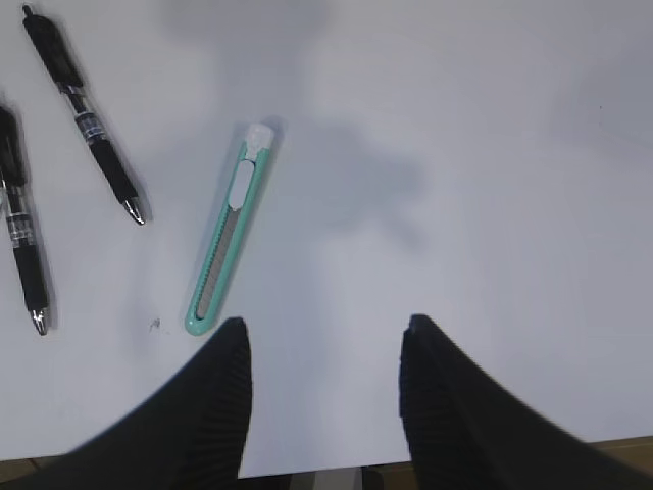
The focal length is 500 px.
Relative to my fingers, the green utility knife at (211, 286) is on my left.
From the end effector fingertips to the pen at (12, 174) it is 26.4 cm.
For the fingertips to be even with the green utility knife at (211, 286), the arm must advance 15.3 cm.
